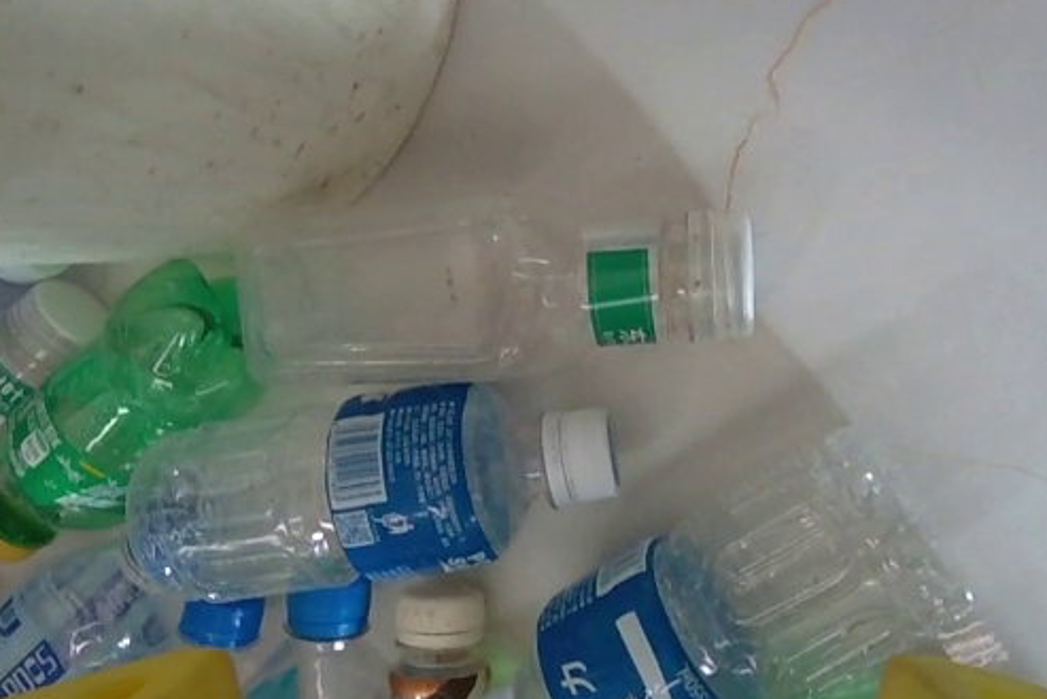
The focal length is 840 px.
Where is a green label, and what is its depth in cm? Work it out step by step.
Position in the image: (621, 273)
Endpoints: (620, 249), (623, 343)
Apparent size = sqrt((623 - 620)**2 + (343 - 249)**2) = 94 px
True size ~ 2.9 cm
Distance from the camera = focal length * true size / apparent size = 840 * 2.9 / 94 = 25.9 cm
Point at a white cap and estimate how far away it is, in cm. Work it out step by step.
Position in the image: (578, 464)
Endpoints: (571, 414), (586, 499)
Apparent size = sqrt((586 - 571)**2 + (499 - 414)**2) = 86 px
True size ~ 2.8 cm
Distance from the camera = focal length * true size / apparent size = 840 * 2.8 / 86 = 27.3 cm
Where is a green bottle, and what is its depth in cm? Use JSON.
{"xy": [162, 372], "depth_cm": 29.5}
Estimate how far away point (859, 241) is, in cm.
26.6
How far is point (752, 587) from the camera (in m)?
0.23
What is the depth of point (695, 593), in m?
0.24
